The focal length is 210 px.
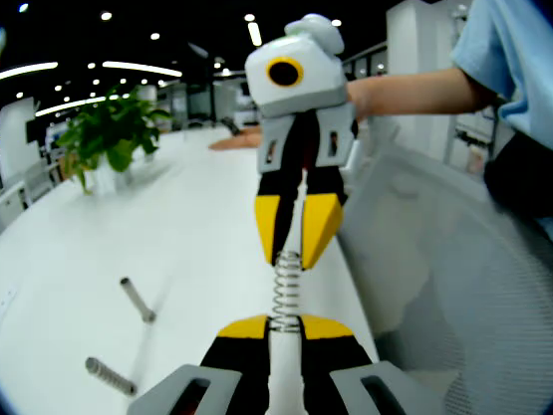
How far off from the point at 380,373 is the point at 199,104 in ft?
17.572

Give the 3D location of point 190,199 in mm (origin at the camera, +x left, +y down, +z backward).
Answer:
(178, -18, -415)

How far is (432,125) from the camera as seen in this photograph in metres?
1.343

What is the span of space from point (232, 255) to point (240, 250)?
0.046 feet

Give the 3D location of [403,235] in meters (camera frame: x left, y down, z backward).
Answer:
(-0.141, 0.030, -0.205)

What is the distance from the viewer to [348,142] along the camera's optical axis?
0.138 metres

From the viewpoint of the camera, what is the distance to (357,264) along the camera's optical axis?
250 millimetres

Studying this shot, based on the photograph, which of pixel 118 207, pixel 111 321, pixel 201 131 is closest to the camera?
pixel 111 321

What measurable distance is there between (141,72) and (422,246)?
19.652 ft

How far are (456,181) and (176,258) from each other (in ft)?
1.157

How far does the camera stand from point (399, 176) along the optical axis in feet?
0.776

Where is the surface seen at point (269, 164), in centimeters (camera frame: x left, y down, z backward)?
(0.5, -3.4, -16.4)

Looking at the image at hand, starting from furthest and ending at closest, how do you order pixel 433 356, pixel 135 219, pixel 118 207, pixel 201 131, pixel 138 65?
pixel 138 65 → pixel 201 131 → pixel 118 207 → pixel 135 219 → pixel 433 356

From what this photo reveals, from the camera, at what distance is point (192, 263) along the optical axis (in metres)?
0.250

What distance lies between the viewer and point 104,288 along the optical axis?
0.193 metres

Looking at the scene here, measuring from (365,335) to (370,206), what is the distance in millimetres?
169

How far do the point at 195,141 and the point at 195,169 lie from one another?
1.826 ft

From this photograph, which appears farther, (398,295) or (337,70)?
(398,295)

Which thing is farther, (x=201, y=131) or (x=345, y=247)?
(x=201, y=131)

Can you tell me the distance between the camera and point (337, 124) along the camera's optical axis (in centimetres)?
14.8

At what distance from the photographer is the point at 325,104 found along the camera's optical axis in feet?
0.507

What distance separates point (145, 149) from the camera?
526mm

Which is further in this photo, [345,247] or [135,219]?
[135,219]
